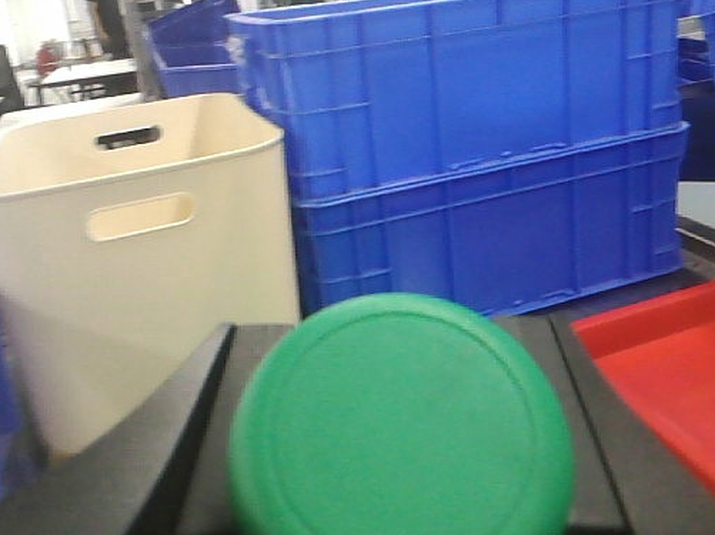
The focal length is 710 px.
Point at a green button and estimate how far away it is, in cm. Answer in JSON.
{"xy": [400, 434], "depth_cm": 7.5}
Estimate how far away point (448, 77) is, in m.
0.631
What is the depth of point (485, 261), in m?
0.688
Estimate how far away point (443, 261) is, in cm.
67.2
